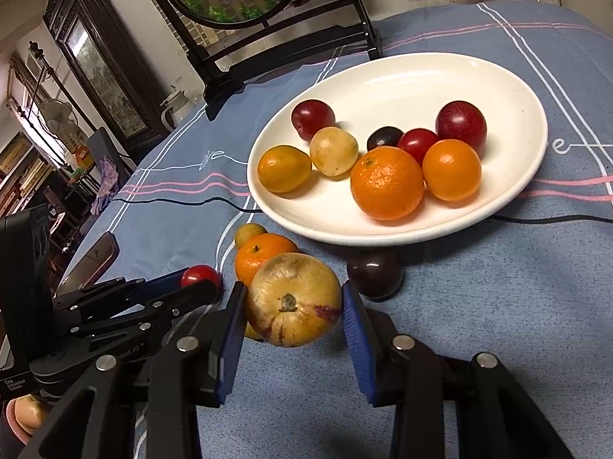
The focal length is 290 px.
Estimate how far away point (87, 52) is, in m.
1.145
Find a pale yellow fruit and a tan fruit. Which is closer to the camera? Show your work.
Pale yellow fruit: at (332, 147), depth ≈ 20.5 cm
Tan fruit: at (294, 302), depth ≈ 10.7 cm
Comparison: 10.7 < 20.5
Closer to the camera: tan fruit
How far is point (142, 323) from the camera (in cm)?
13.7
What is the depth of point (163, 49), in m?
1.251
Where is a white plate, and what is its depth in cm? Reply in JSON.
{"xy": [405, 90], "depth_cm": 26.2}
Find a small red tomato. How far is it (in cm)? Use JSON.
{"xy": [198, 273], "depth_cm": 20.4}
